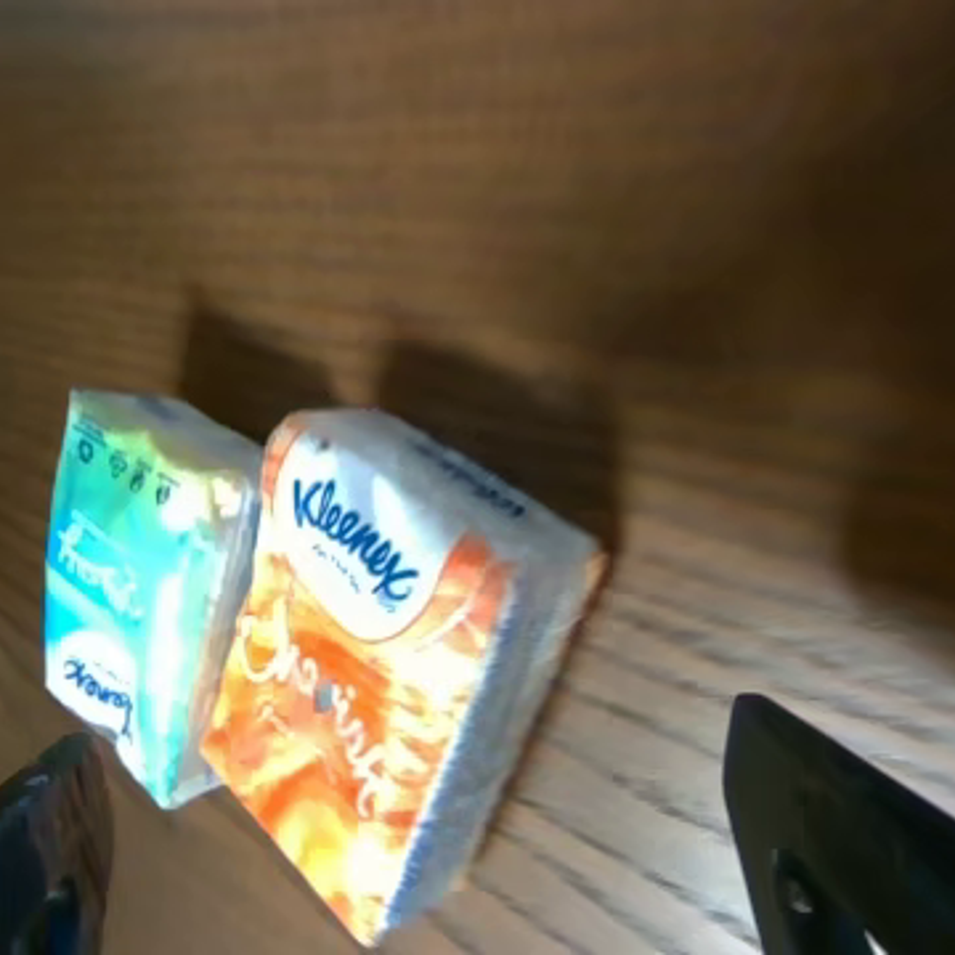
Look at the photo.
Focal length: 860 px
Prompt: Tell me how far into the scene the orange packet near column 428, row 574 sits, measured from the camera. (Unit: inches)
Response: roughly 4.9 inches

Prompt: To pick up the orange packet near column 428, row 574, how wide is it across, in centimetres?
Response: roughly 5.4 centimetres

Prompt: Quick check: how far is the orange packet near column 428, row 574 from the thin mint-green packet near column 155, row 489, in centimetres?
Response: roughly 6.4 centimetres

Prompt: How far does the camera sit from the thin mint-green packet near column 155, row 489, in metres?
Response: roughly 0.162 metres

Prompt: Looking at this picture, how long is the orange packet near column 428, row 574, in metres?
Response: roughly 0.076 metres

